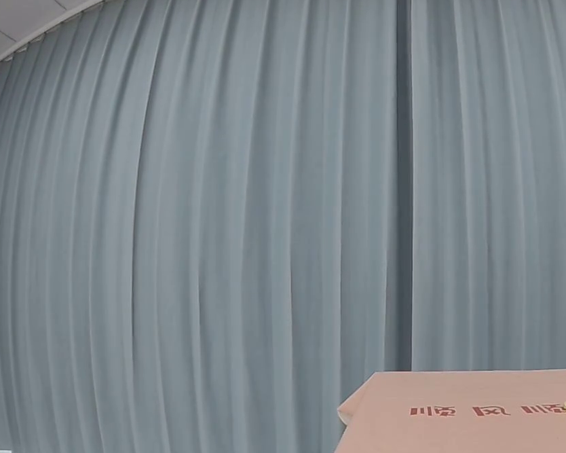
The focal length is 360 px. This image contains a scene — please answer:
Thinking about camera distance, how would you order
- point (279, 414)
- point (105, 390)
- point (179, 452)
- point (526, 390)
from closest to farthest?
point (526, 390) < point (279, 414) < point (179, 452) < point (105, 390)

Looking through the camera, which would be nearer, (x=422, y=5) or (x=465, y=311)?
(x=465, y=311)

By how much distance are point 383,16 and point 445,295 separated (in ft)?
4.151

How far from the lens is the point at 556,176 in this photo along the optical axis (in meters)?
1.098

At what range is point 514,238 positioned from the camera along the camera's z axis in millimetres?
1099

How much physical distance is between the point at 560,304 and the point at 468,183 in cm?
57.3

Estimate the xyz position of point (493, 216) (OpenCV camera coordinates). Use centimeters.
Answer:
(77.9, -7.0, 117.9)

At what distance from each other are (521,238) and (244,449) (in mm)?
1374

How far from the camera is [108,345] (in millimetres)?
1594

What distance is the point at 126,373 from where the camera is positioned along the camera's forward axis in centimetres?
152.7

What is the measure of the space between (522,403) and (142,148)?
1.830m

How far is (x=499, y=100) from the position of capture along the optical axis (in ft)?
4.089

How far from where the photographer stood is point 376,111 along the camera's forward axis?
138.7 centimetres

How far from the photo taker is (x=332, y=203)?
1345 mm

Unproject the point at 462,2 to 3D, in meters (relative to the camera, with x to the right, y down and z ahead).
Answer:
(0.722, -1.077, 1.397)

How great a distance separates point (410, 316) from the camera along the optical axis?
1.140 meters

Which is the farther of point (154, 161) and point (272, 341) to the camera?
point (154, 161)

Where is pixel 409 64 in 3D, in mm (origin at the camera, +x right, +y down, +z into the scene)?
(483, -698, 1396)

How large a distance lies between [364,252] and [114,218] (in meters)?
1.209

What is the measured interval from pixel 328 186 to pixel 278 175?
21.9cm

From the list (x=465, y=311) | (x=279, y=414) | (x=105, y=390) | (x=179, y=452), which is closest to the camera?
(x=465, y=311)

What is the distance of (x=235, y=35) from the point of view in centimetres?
174.6

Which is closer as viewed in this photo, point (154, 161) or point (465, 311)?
point (465, 311)
